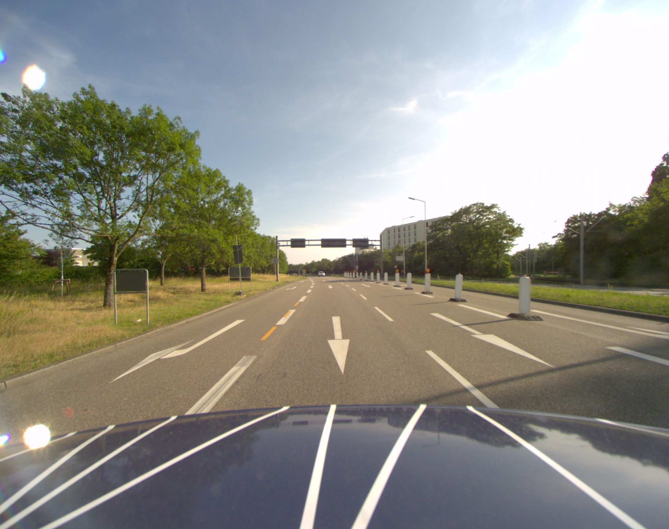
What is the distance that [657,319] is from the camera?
22.7ft

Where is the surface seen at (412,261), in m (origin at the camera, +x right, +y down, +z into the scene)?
(19.51, -0.63, 66.16)

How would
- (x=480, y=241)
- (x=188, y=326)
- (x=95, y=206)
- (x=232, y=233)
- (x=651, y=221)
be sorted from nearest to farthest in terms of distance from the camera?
(x=188, y=326) → (x=95, y=206) → (x=232, y=233) → (x=651, y=221) → (x=480, y=241)

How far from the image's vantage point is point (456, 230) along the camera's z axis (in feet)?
139

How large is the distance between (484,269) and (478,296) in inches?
1234

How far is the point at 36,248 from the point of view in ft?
86.1

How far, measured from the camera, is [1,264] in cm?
2380

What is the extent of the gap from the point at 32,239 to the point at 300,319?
32586mm

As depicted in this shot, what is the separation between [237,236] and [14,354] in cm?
1701

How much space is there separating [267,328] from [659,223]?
4052cm

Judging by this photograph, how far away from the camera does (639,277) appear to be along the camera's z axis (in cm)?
2904

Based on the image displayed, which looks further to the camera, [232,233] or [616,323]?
[232,233]

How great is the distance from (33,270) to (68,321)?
26674 millimetres

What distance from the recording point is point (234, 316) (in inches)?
417

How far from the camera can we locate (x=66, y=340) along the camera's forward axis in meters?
6.23

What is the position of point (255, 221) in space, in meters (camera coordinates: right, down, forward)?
(-6.50, -3.48, 22.04)

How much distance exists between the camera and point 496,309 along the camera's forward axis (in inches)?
391

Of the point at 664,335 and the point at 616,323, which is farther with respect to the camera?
the point at 616,323

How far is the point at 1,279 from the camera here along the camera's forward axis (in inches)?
905

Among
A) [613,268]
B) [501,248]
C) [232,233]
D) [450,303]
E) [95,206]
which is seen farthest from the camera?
[501,248]

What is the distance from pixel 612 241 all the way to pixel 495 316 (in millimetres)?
40539

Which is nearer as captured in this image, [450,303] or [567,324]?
[567,324]

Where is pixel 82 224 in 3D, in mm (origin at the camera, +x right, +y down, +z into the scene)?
(-9212, -1449, 9712)
